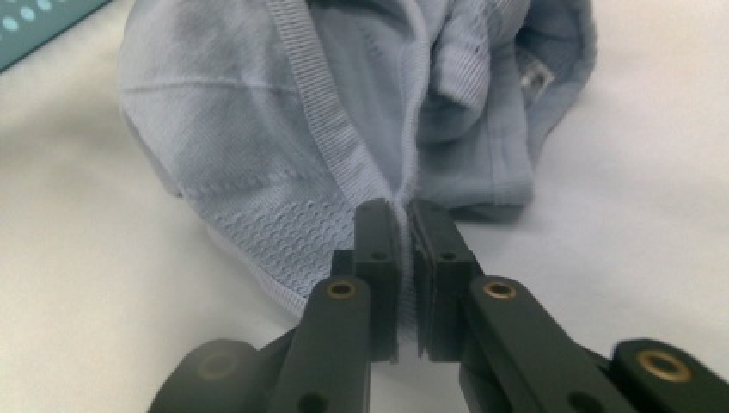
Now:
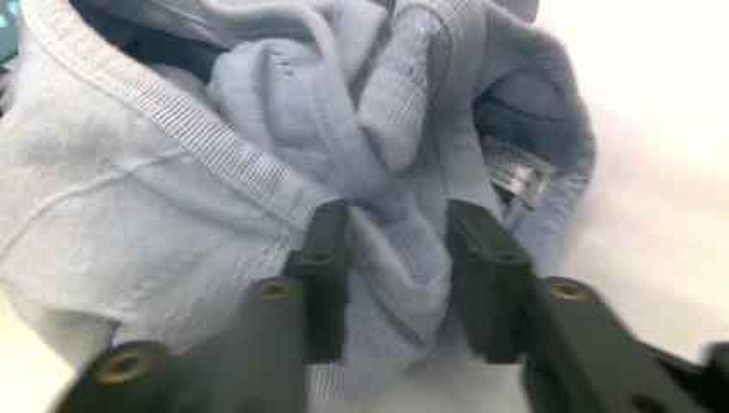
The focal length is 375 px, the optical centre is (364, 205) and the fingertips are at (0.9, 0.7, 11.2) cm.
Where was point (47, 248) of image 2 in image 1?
[163, 116]
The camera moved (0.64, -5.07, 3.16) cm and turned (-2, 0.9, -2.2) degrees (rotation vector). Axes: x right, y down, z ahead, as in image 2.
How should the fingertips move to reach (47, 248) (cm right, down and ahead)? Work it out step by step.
Same point in image 1: (163, 116)
Lens distortion: small
With the camera's turn undone = (163, 116) rotated by (2, -0.9, 2.2) degrees = (157, 93)
Disparity in y = 93 - 248 = -155 px
Pixels from centre = 93 - 205 = -112 px
Depth = (focal length · move down - pixels from centre · move ahead) / disparity = (375 · (-5.07) - (-112) · 3.16) / (-155) = (-1901.25 - (-353.92)) / (-155) = -1547.33 / (-155) = 10.0 cm
Right of the camera = (x - centre x) · depth / focal length = (47 - 364) · 10.0 / 375 = -8.5 cm
Down from the camera = (y - centre y) · depth / focal length = (248 - 205) · 10.0 / 375 = 1.1 cm
Offset = (right, down, depth) - fingertips = (-8.5, 1.1, 10.0) - (0.9, 0.7, 11.2) = (-9.4, 0.4, -1.2) cm
Between the fingers? no
